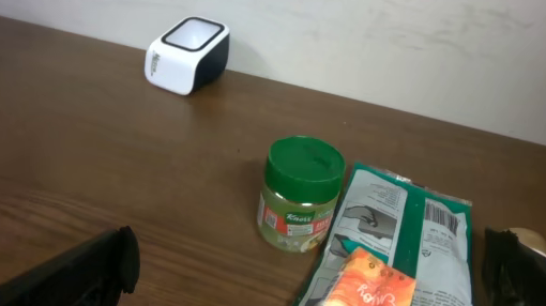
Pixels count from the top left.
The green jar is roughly 5.9 centimetres across.
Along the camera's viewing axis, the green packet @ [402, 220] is 33.9 centimetres out.
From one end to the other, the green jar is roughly 9.8 centimetres.
